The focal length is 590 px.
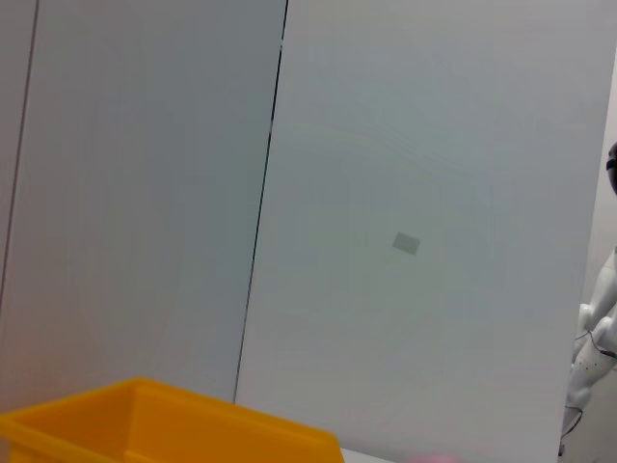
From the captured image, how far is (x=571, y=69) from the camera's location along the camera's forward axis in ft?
2.221

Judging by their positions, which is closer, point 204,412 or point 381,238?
point 204,412

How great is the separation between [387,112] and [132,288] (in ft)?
1.258

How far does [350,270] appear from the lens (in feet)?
2.446

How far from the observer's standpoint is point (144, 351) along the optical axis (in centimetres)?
56.7

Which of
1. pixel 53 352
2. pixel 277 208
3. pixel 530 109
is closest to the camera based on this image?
pixel 53 352

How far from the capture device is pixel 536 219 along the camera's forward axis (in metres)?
0.686

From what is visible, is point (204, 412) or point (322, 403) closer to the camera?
point (204, 412)

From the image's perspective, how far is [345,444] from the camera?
745 mm

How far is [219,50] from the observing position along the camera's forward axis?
0.622 m

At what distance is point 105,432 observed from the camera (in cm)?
46.0

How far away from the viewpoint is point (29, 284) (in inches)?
16.56

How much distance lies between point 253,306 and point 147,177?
0.297 metres

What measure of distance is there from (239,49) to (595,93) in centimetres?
40.4

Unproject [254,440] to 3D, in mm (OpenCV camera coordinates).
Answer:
(-36, 157, 448)

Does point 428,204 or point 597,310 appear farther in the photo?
point 597,310

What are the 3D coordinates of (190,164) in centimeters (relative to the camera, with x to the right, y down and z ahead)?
(-11.3, -7.1, 59.8)

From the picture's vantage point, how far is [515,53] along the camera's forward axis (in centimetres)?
69.3

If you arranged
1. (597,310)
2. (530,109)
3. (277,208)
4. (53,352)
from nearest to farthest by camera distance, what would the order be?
(53,352) → (530,109) → (277,208) → (597,310)

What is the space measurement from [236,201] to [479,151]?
0.973 ft

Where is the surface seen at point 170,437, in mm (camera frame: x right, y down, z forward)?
(-106, 164, 477)

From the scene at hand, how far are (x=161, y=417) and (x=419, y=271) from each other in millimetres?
368

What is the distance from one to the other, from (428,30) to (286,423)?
1.661ft
